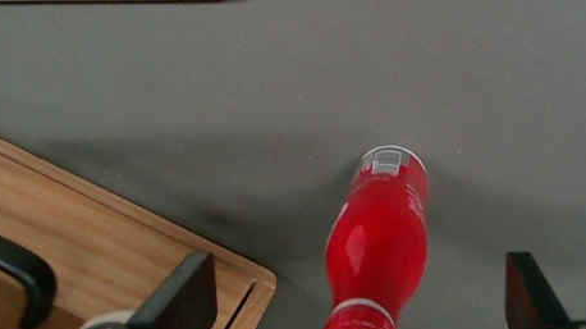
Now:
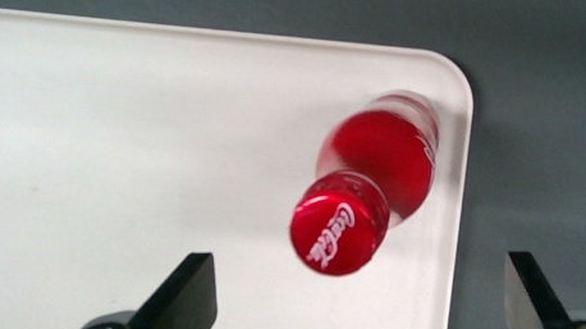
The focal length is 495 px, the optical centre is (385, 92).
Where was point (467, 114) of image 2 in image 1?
out of view
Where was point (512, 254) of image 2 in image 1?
on the gripper
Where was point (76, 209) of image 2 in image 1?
out of view
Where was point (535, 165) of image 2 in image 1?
out of view
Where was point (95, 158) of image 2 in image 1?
out of view
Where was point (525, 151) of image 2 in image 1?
out of view
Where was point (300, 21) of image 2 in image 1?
out of view
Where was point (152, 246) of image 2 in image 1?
out of view
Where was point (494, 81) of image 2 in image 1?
out of view
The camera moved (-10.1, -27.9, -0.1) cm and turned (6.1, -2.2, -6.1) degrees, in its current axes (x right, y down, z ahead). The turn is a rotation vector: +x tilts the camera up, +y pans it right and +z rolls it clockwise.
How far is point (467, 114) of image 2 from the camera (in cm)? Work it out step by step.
Match in image 1: out of view, so can't triangulate
Depth by eye ≈ 32.5 cm
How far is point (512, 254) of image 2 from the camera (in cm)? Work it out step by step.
Match in image 1: it moves with the camera, so can't triangulate
Depth by eye ≈ 13.5 cm
